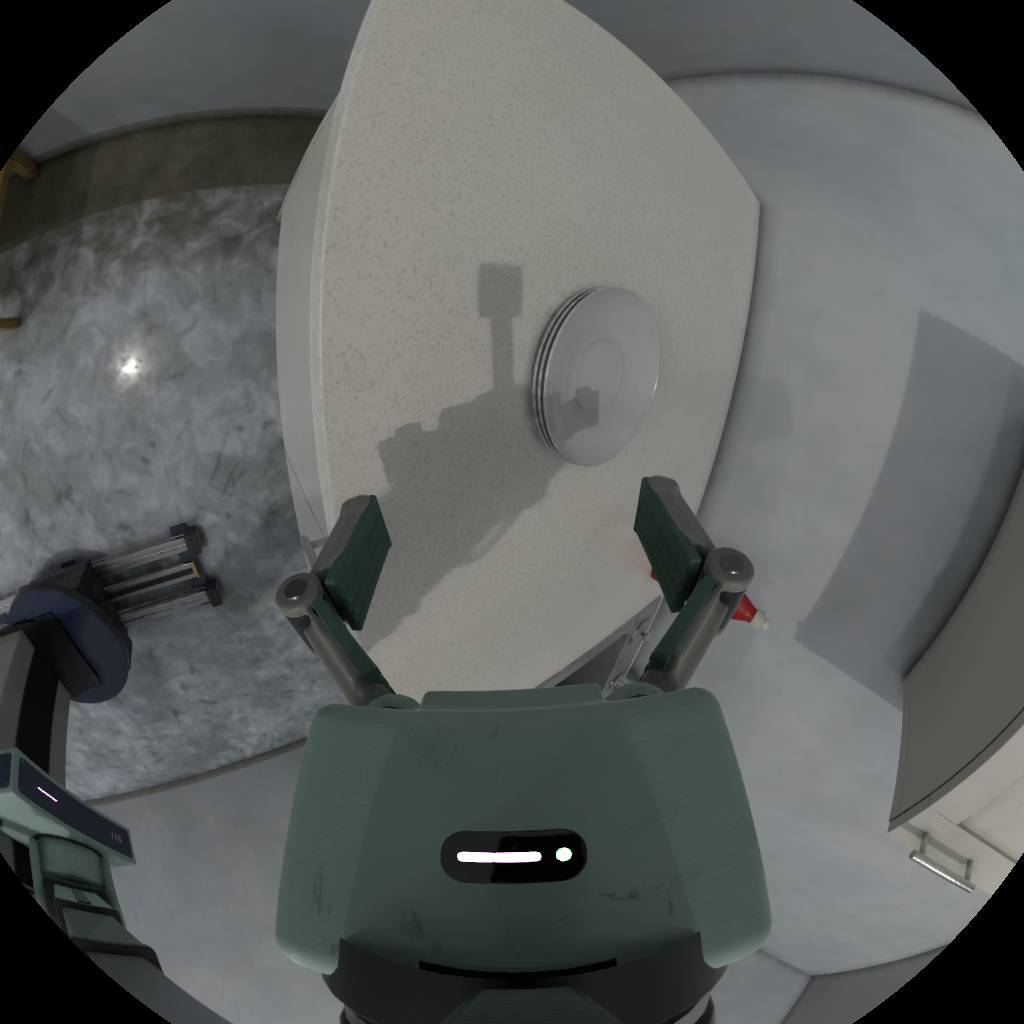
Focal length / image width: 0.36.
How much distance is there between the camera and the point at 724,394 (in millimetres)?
512

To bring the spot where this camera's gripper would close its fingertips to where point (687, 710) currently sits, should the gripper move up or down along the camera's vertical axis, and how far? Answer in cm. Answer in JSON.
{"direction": "down", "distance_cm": 3.2}

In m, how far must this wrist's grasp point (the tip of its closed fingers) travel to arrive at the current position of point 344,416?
0.109

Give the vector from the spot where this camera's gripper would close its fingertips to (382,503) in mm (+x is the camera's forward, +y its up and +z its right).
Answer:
(81, 5, -79)

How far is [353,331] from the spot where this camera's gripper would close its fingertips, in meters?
0.122

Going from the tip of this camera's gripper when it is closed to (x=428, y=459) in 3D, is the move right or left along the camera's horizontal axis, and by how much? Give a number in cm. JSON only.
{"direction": "left", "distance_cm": 5.1}

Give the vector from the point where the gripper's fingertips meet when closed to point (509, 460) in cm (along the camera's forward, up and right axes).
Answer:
(13.6, 3.8, -0.1)

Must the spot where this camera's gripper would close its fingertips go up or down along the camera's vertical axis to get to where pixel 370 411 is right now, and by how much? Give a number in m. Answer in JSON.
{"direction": "up", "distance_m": 0.054}

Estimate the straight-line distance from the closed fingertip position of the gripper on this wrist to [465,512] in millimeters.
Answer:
134

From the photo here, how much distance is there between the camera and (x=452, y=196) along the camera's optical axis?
151 millimetres

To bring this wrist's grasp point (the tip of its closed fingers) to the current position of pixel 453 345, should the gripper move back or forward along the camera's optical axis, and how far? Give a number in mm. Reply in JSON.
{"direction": "forward", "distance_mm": 64}

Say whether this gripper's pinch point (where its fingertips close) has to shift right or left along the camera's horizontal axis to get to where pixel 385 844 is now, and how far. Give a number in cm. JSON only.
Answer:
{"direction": "left", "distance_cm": 1.6}

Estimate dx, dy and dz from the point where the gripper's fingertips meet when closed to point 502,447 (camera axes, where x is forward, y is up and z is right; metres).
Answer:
(0.126, 0.046, -0.006)

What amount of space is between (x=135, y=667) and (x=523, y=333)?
5.292 feet

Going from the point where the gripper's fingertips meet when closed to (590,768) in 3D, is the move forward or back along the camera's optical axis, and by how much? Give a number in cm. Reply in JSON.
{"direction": "back", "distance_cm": 9.3}

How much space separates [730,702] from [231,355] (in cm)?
148.4

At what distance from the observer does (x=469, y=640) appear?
34.2cm

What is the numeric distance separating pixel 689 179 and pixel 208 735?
7.237 ft

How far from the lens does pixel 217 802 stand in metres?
0.961

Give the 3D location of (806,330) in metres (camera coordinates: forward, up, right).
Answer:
(0.400, 0.284, 0.460)
